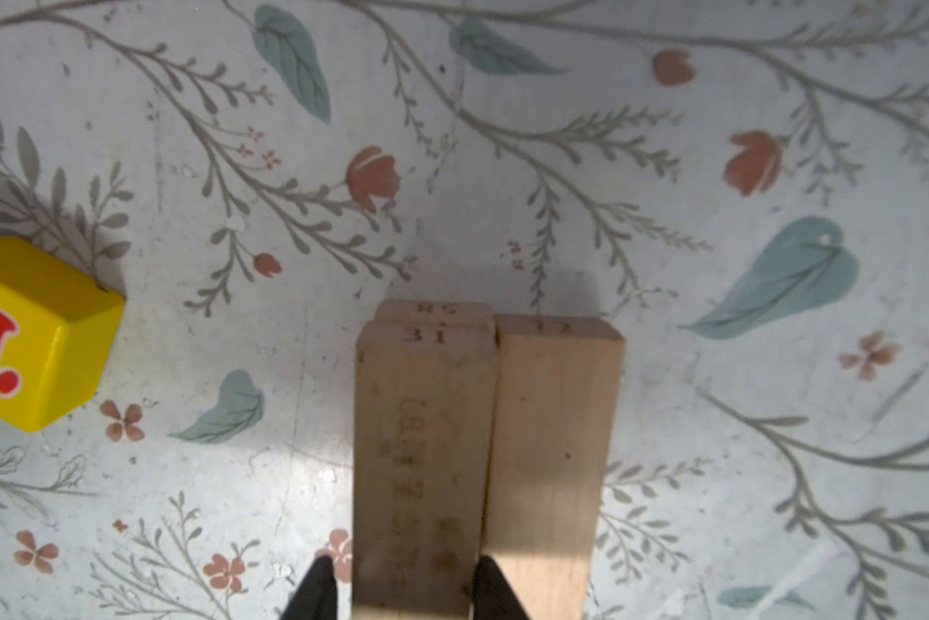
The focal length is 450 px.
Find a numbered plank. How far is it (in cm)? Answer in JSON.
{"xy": [434, 442], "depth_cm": 7.8}
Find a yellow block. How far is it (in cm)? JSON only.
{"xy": [18, 323], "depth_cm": 9.2}
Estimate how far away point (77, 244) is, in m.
0.11
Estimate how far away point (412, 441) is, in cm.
7.9
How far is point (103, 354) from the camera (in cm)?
11.0
